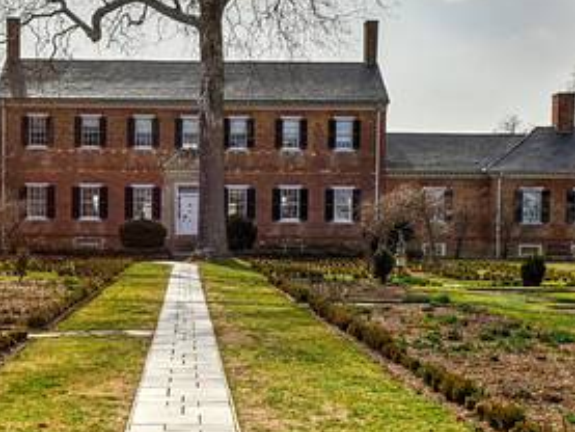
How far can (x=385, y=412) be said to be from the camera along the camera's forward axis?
7.39 m

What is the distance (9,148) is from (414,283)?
2021 cm

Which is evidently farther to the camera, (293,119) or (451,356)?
(293,119)

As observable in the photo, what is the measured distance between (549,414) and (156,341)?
5.18m

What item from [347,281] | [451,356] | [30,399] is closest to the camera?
[30,399]

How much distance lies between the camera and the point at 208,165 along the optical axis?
2745cm

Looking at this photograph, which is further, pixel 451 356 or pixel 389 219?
pixel 389 219

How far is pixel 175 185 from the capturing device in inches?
1403

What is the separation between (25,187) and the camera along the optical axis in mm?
35824

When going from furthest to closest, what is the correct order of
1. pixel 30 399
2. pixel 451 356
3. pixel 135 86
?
1. pixel 135 86
2. pixel 451 356
3. pixel 30 399

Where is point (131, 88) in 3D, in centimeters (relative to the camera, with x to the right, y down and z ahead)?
(-662, -541, 3714)

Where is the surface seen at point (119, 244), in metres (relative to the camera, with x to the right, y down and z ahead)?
(-6.84, 1.13, 35.48)

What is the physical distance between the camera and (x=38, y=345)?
35.1 ft

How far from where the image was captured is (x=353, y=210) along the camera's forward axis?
1482 inches

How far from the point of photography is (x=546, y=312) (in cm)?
1672

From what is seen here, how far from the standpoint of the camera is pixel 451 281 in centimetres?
2463

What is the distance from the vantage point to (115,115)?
3616cm

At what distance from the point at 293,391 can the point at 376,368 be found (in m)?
1.82

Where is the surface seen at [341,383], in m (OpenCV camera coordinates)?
(0.50, 1.60, 8.62)

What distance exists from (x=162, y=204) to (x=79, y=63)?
7889 millimetres

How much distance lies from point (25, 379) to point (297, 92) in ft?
99.7

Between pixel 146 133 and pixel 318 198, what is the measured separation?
764 centimetres

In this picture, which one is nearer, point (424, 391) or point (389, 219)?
point (424, 391)
